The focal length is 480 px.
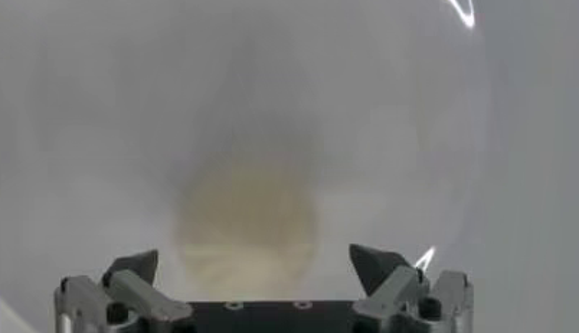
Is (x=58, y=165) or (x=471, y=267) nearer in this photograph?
(x=58, y=165)

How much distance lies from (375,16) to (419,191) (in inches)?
4.47

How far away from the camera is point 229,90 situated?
26.4 centimetres

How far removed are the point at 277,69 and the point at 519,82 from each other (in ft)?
0.598

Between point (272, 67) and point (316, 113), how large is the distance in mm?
38

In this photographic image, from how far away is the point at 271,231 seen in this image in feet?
0.932

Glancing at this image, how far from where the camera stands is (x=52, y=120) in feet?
0.749

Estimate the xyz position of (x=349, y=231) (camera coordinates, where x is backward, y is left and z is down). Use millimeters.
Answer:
(-303, -36, 40)

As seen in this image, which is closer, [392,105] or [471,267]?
[392,105]

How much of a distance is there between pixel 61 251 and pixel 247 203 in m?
0.104

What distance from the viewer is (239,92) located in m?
0.267

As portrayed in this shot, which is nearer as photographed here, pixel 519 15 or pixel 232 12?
pixel 232 12

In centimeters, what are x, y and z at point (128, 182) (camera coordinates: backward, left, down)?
(-24.9, 8.6, 0.8)

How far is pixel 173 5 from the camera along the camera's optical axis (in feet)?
0.802

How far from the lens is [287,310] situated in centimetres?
16.4

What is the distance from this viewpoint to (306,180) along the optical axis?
0.949 feet

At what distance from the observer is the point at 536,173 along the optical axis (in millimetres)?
367

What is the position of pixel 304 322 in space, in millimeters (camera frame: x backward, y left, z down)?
(-158, -4, 50)

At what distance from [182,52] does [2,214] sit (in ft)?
0.404

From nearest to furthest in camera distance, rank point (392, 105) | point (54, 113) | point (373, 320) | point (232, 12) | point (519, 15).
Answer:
point (373, 320)
point (54, 113)
point (232, 12)
point (392, 105)
point (519, 15)

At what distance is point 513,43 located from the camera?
13.45 inches

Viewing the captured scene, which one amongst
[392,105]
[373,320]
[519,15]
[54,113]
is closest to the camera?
[373,320]

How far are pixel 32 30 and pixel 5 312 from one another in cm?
14.5
